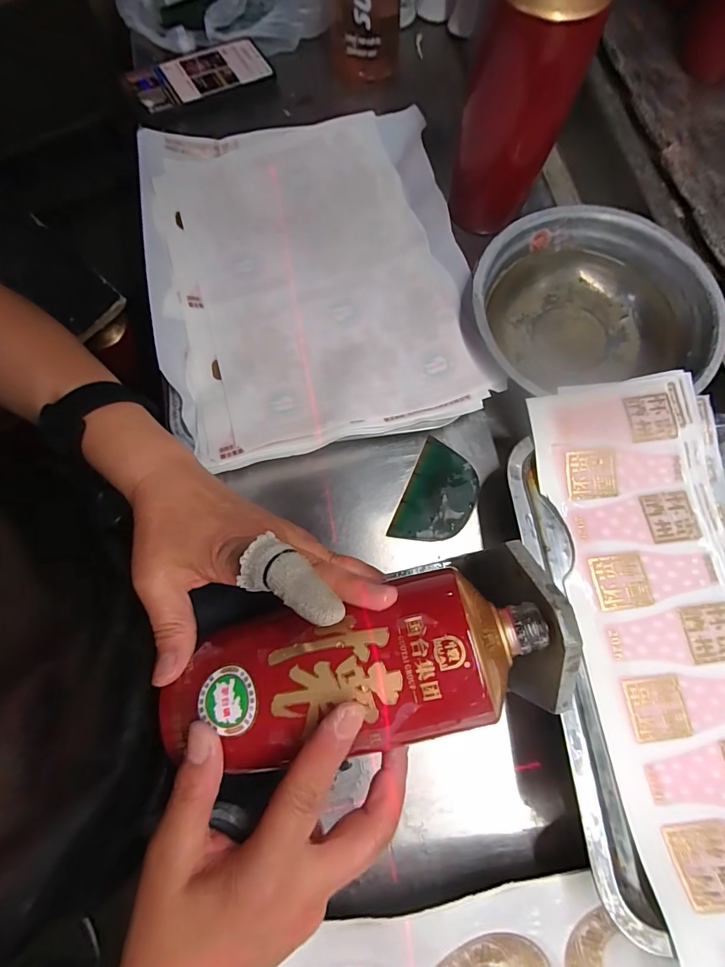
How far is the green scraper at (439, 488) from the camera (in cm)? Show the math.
Opposite edges: (436, 437), (392, 538)
Physical span parallel to the image plane ≈ 9.2 cm
Span in the image = √((436 - 392)² + (538 - 437)²) = 110 px
Focal length ≈ 420 px
Depth = focal length · physical span / span in the image = 420 · 9.2 / 110 = 35.1 cm
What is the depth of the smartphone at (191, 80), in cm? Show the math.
Opposite edges: (135, 96), (263, 55)
Physical span parallel to the image plane ≈ 15.3 cm
Span in the image = √((263 - 135)² + (96 - 55)²) = 134 px
Depth = focal length · physical span / span in the image = 420 · 15.3 / 134 = 48.0 cm
